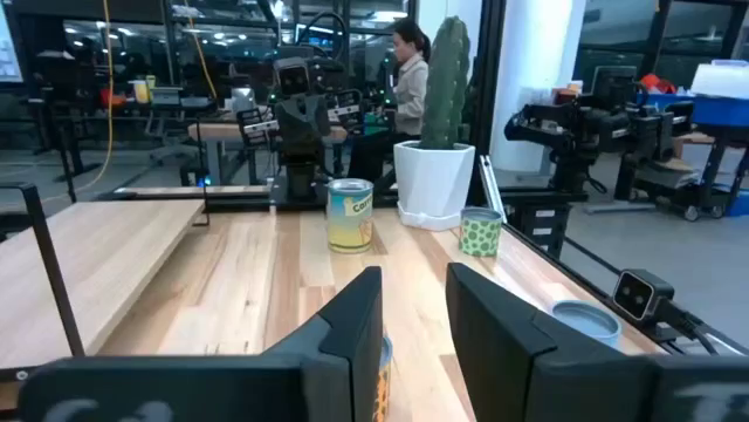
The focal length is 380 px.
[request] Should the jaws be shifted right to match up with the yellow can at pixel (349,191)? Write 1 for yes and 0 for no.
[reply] 0
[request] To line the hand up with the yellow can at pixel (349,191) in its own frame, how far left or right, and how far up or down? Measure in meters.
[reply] left 0.053 meters; down 0.098 meters
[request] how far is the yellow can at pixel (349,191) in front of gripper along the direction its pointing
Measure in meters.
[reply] 0.420 meters
